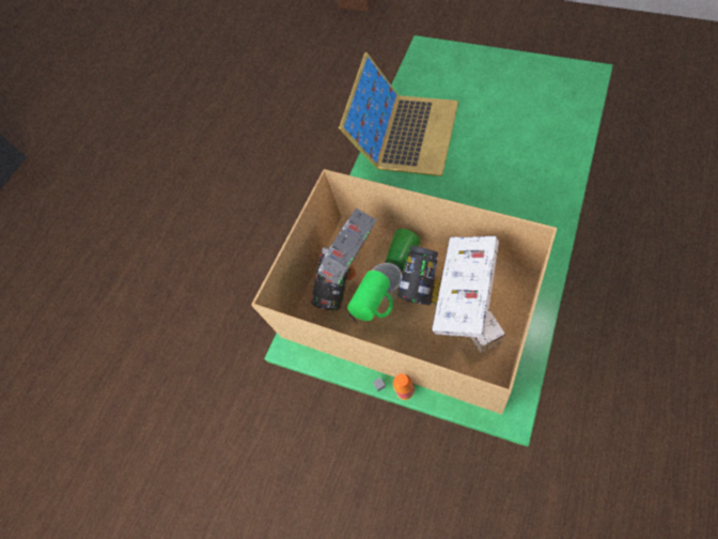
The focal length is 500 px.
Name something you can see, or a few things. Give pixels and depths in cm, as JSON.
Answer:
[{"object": "box", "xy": [346, 246], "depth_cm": 119.9}, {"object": "bottle", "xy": [404, 386], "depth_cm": 115.2}, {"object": "laptop", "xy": [397, 125], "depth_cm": 161.8}]

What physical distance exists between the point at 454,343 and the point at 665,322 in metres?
1.075

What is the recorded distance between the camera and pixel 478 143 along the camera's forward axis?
1.548 metres

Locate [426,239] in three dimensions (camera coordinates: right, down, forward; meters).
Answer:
(0.192, -0.086, 1.415)

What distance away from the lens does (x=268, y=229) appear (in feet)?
7.662

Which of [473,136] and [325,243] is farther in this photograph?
[473,136]

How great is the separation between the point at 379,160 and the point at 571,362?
1.030m

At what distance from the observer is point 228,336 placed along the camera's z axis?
2.125m

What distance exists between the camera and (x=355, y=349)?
3.819ft

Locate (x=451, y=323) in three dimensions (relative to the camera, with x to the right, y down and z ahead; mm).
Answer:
(207, 121, 1119)

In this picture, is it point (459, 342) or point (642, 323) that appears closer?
point (459, 342)

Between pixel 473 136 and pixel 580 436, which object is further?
pixel 580 436

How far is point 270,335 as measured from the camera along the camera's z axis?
2.093 m

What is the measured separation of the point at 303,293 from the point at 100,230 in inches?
60.57

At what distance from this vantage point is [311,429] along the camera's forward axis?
1890 mm

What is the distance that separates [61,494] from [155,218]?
1.193m

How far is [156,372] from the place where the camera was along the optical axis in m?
2.107

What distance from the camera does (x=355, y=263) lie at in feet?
4.679
